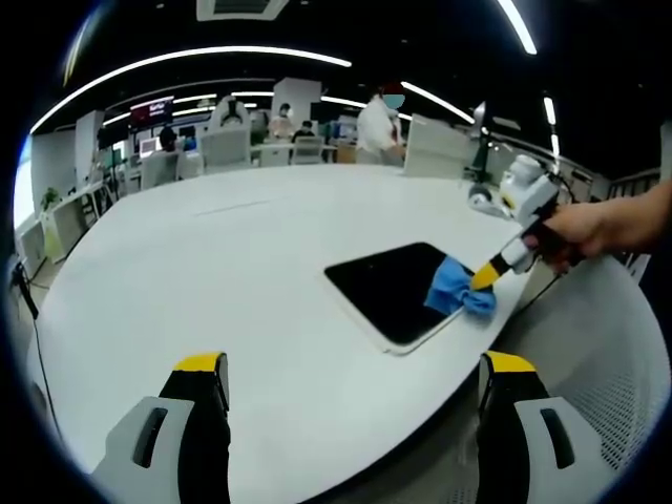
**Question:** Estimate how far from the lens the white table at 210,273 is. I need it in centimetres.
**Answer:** 28.1 centimetres

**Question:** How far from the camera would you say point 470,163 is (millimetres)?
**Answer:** 1520 millimetres

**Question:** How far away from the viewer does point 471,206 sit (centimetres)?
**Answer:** 78.6 centimetres

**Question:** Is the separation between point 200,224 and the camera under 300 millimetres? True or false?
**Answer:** False

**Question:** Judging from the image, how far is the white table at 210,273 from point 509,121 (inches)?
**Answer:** 251.8 inches

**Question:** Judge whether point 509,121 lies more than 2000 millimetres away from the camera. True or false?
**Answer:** True

